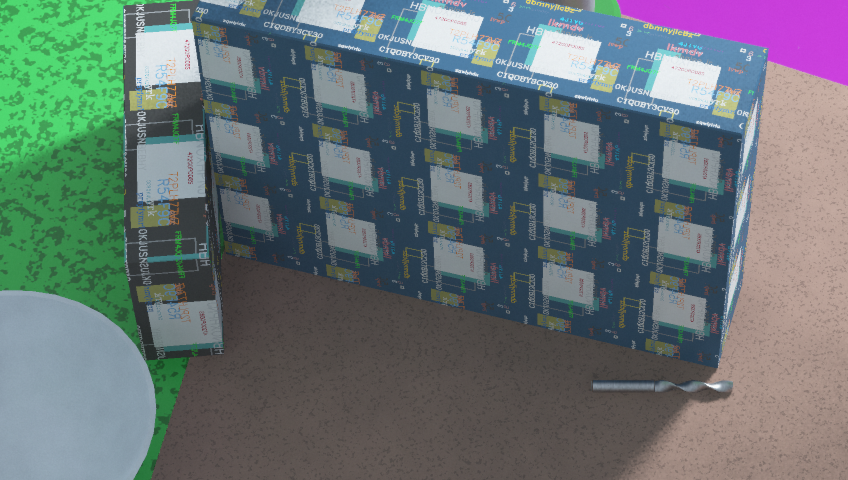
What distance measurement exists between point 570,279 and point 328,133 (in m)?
0.146

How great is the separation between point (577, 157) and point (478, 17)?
0.082 meters

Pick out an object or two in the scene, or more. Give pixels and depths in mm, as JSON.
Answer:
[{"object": "box", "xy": [169, 187], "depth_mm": 1331}]

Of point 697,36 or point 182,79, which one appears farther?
point 182,79

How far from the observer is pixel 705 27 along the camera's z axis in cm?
251.0

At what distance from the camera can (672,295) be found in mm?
1320

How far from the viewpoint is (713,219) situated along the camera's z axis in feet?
4.141

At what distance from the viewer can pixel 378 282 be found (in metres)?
1.389

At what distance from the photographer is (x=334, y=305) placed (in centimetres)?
139.0

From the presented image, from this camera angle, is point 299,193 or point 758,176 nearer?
point 299,193

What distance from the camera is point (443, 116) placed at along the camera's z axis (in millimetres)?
1263

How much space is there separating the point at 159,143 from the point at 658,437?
0.296 metres

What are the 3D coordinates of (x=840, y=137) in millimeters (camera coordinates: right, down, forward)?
(230, -57, 1449)

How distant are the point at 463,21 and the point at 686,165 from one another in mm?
127

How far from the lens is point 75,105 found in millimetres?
1479

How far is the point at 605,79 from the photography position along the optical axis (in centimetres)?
123.0

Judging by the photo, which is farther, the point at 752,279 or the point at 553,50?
the point at 752,279

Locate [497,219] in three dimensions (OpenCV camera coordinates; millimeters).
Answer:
(37, -10, 1314)
